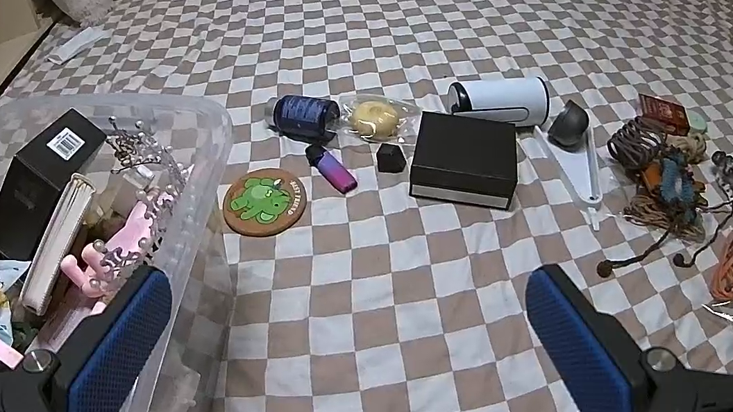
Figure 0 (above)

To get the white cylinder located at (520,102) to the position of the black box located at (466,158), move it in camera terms 9.6 centimeters to the left, 7.1 centimeters down and 6.9 centimeters back.
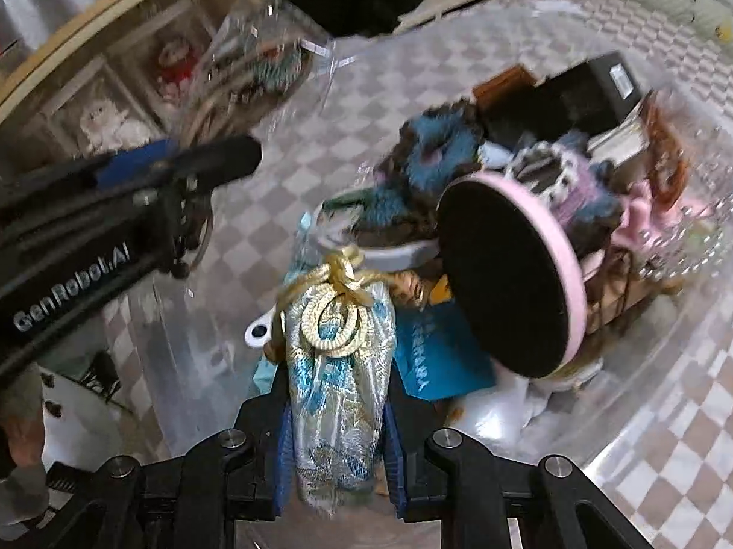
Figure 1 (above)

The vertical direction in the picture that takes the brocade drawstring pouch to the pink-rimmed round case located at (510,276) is up.
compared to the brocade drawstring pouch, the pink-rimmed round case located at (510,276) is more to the right in this shot.
